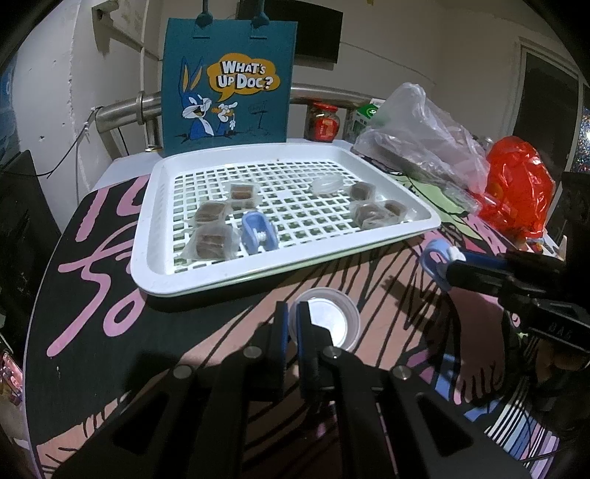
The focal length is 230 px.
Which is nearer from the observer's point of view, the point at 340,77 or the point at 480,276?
the point at 480,276

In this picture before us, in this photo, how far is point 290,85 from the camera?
37.8 cm

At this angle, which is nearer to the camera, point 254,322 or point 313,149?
point 254,322

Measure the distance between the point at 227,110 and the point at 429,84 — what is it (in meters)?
2.623

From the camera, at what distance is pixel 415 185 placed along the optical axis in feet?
1.287

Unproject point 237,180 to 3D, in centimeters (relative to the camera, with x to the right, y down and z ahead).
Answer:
(-7.3, -9.1, 28.7)

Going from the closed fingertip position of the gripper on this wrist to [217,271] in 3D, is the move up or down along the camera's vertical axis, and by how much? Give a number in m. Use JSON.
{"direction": "up", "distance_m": 0.020}

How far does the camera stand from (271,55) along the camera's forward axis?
0.324 meters

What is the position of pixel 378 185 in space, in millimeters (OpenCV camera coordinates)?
(128, -96, 313)

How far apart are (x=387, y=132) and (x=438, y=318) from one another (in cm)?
42.2

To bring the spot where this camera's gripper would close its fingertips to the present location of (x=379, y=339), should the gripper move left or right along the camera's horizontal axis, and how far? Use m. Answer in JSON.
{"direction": "right", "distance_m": 0.066}

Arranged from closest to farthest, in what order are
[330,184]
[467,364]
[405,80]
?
[467,364] → [330,184] → [405,80]

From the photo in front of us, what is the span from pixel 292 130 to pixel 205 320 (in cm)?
176.0

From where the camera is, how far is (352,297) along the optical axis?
0.180 meters

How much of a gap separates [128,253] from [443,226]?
1.338 ft

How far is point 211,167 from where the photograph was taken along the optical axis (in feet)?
1.029

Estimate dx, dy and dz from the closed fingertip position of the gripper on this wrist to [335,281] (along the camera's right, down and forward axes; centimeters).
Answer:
(3.8, -0.7, 6.1)

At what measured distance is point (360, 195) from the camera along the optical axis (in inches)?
10.73

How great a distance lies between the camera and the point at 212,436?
4.1 centimetres

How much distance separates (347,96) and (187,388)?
71.2 cm

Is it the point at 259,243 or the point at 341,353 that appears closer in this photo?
the point at 341,353

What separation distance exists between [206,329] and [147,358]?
0.050 m

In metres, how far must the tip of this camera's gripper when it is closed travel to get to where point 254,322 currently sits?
0.040

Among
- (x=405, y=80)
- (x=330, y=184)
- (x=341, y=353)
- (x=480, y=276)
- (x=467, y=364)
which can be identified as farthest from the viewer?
(x=405, y=80)

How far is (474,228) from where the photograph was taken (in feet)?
0.980

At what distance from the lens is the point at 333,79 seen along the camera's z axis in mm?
1411

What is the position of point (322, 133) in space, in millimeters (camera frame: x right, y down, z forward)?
(75, -292, 518)
